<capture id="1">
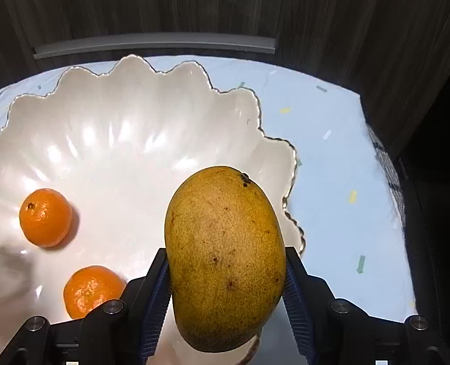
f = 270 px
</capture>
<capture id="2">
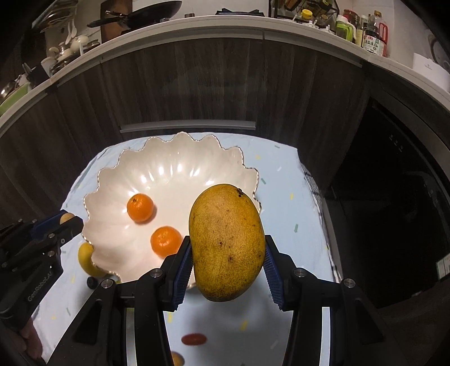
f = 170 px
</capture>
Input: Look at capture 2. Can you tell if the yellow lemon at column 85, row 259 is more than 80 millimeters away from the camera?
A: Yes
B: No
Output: A
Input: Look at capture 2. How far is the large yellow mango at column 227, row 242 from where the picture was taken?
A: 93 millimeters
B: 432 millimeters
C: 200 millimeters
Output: A
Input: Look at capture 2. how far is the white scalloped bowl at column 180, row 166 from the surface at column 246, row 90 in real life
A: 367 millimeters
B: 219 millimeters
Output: A
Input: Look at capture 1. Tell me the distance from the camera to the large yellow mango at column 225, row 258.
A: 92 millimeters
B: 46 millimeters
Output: A
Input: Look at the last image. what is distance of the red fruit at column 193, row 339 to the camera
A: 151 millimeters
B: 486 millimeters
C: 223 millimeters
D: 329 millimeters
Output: A
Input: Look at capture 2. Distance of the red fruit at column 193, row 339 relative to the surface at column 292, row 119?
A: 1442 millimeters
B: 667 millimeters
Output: B
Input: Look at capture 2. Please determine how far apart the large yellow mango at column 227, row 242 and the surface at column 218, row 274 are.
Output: 19 millimeters
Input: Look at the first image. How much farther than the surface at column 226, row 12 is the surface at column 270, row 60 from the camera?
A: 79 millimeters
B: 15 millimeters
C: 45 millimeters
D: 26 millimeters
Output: A
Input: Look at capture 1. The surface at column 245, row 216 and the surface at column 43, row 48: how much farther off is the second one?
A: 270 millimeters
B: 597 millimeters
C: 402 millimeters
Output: C
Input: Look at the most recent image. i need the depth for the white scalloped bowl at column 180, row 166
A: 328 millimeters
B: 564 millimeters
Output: A
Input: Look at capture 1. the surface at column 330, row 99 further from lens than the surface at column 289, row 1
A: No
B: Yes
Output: A
